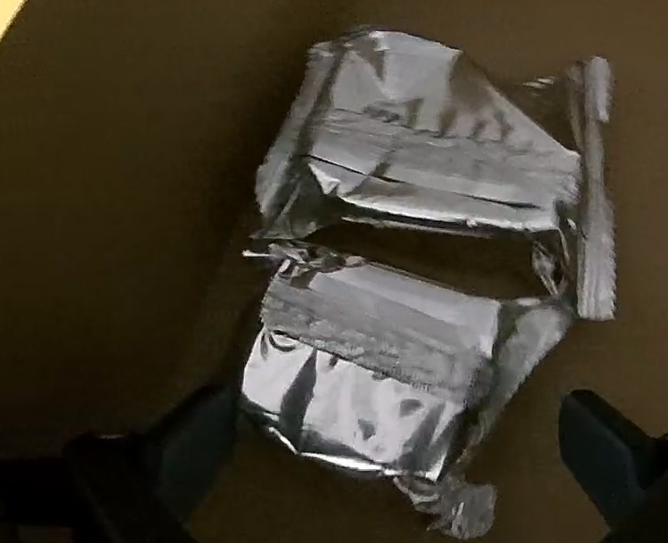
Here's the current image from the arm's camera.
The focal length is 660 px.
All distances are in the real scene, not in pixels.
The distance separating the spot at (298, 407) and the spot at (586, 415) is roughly 58 mm.
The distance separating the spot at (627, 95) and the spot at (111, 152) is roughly 155 mm.
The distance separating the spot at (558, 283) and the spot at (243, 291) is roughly 87 mm.
